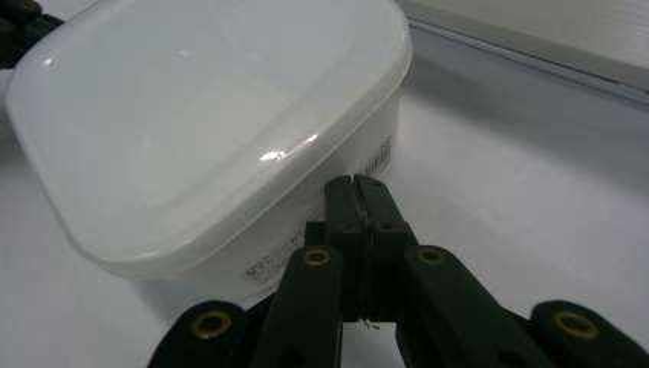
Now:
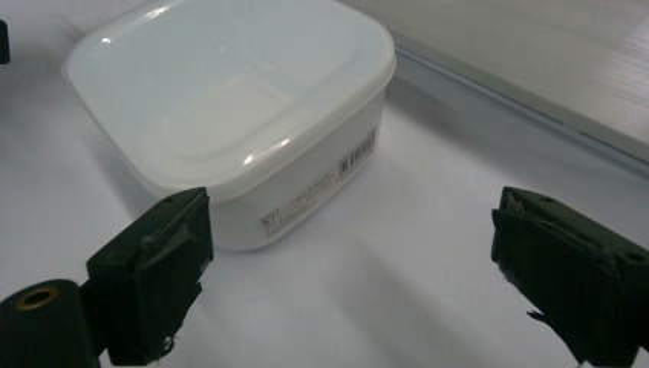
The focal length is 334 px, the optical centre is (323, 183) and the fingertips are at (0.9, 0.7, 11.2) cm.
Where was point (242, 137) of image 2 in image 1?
[224, 161]
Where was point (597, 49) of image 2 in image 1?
out of view
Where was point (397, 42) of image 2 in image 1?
[410, 15]
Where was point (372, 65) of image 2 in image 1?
[384, 51]
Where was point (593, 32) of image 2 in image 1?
out of view
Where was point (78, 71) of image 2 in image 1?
[20, 103]
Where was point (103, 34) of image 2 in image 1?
[44, 53]
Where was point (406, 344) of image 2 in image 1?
out of view
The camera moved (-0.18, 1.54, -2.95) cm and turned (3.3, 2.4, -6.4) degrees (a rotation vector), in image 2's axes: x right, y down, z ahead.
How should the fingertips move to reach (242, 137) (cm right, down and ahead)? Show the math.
Same point in image 1: (224, 161)
Lens distortion: small
With the camera's turn undone = (224, 161) rotated by (-3.3, -2.4, 6.4) degrees = (211, 168)
Parallax in x = 211 - 242 = -31 px
Pixels from centre = 211 - 323 = -112 px
Depth = (focal length × move right - pixels from centre × move ahead) / parallax = (334 × (-0.18) - (-112) × (-2.95)) / (-31) = (-60.12 - 330.4) / (-31) = -390.52 / (-31) = 12.6 cm
Right of the camera = (x - centre x) × depth / focal length = (242 - 323) × 12.6 / 334 = -3.1 cm
Down from the camera = (y - centre y) × depth / focal length = (137 - 183) × 12.6 / 334 = -1.7 cm
Offset = (right, down, depth) - fingertips = (-3.1, -1.7, 12.6) - (0.9, 0.7, 11.2) = (-4.0, -2.4, 1.4) cm
Between the fingers? no
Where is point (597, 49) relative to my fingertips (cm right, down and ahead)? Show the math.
Same point in image 1: out of view, so can't triangulate
Depth ≈ 19.4 cm
Right of the camera ≈ 16.1 cm
Down from the camera ≈ -7.8 cm
Offset = (right, down, depth) - fingertips = (16.1, -7.8, 19.4) - (0.9, 0.7, 11.2) = (15.2, -8.5, 8.2) cm
Between the fingers? no
